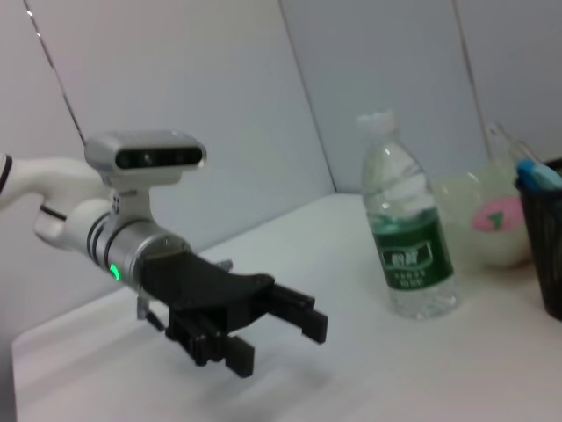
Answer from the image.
**how far away is the pen holder at (548, 245) from the camera in this shot**
0.38 metres

**Give me the range from the camera to pixel (498, 303).**
0.45 metres

**How much distance separates the camera from the bottle at (409, 233)?**
0.44 metres

**Range to pixel (312, 61)?**
0.93 metres

**From where this photo was taken, how far away is pixel (468, 378)?**
0.36 metres

**Does pixel (277, 65) sit beyond the 2 metres mark from the camera? Return a boolean.**
False

**In this picture, how far from the camera is pixel (134, 20)?**
0.85 metres

**What's the distance to pixel (207, 380) from the camera position?**
0.48 metres

